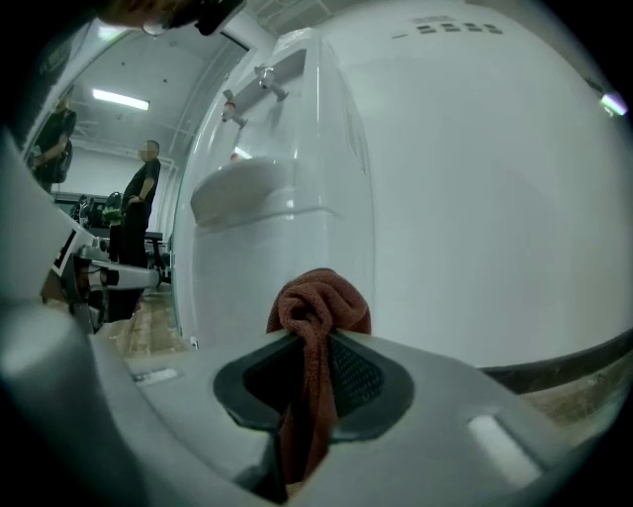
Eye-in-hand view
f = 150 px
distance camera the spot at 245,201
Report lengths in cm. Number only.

14.1

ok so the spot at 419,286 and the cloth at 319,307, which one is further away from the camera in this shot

spot at 419,286

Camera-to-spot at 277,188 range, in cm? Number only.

13.0

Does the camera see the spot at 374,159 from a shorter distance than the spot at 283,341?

no

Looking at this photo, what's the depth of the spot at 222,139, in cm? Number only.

25.3

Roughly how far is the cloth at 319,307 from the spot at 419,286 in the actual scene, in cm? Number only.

23.7

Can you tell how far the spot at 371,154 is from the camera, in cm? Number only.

30.3

